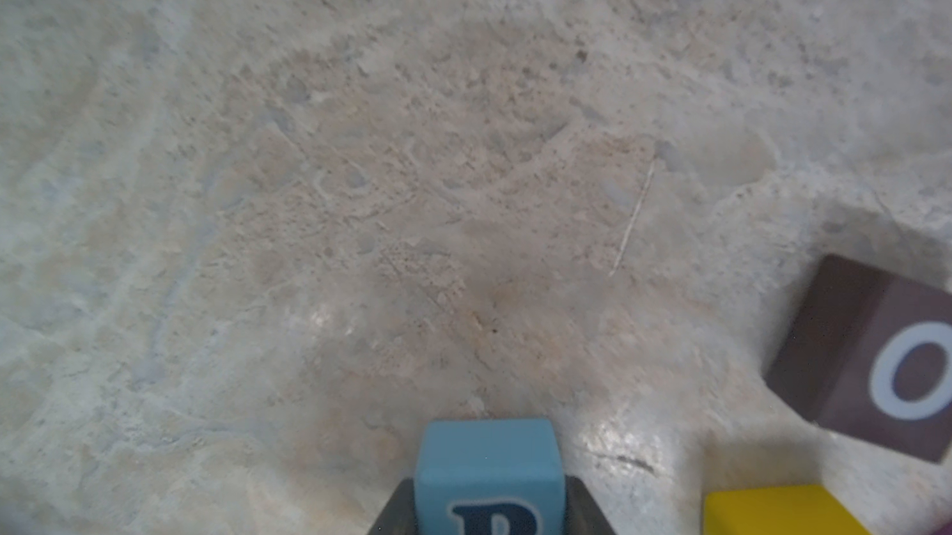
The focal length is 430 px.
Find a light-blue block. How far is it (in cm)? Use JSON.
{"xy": [491, 480], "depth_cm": 7.9}
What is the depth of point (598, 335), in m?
0.091
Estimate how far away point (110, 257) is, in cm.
8.8
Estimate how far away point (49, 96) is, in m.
0.081
